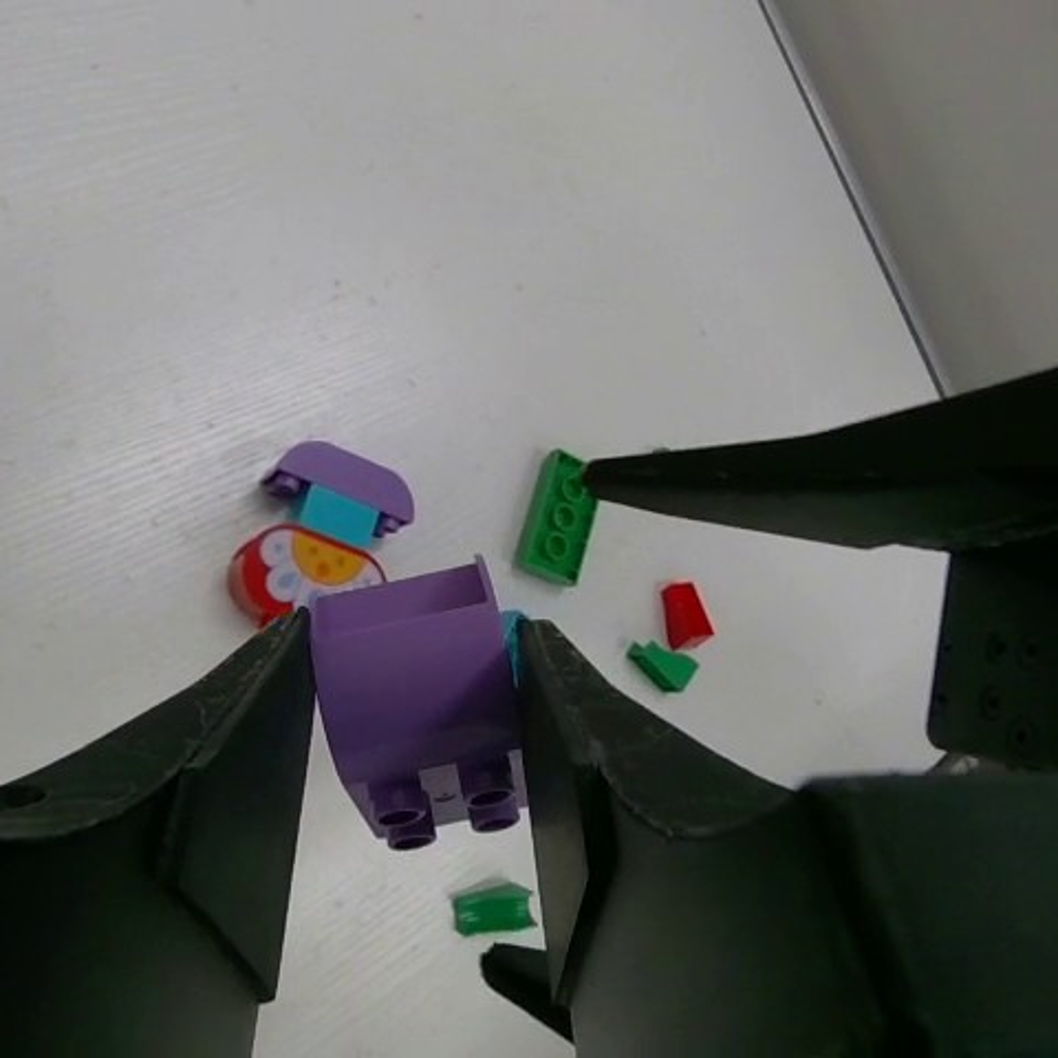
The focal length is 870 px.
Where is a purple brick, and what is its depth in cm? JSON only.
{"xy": [413, 677], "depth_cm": 13.9}
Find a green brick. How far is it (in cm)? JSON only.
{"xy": [556, 534], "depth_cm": 43.1}
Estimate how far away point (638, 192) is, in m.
0.50
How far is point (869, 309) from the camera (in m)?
0.57
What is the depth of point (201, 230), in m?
0.39
